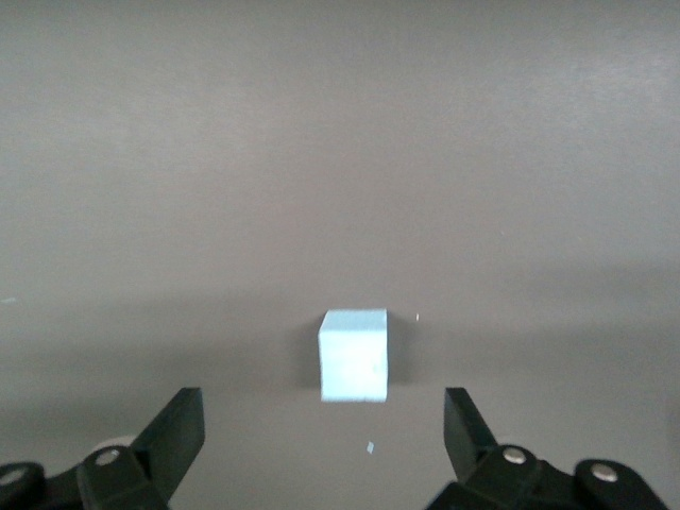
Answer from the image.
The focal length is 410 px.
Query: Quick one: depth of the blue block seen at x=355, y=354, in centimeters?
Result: 33.8 cm
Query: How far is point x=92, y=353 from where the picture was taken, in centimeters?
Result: 42.0 cm
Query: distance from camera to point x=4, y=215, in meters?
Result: 0.401 m
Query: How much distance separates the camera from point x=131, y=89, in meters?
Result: 0.374 m
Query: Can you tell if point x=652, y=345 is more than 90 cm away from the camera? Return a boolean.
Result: false
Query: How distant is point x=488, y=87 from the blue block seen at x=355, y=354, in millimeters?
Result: 255 mm
